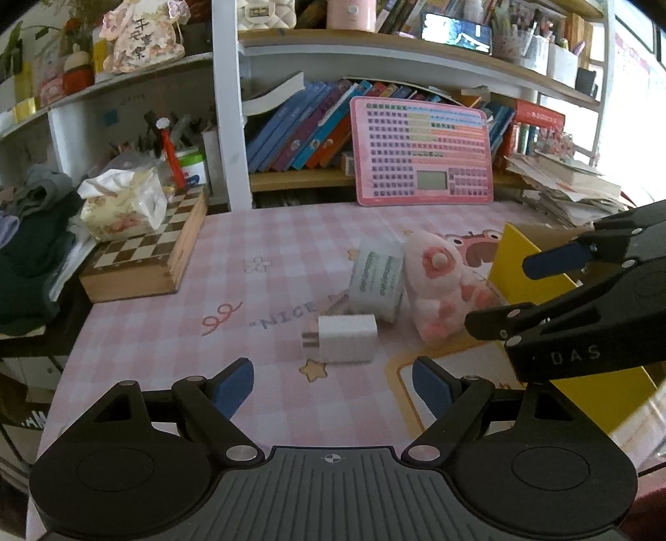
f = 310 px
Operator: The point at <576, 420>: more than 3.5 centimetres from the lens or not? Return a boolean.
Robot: True
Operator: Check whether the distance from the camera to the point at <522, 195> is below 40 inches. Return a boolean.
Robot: True
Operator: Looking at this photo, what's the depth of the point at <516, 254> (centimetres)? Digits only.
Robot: 25.8
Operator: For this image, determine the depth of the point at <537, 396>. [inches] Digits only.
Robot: 3.0
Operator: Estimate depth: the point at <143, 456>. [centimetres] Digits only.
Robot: 5.2
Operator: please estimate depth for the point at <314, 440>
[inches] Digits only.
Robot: 8.7
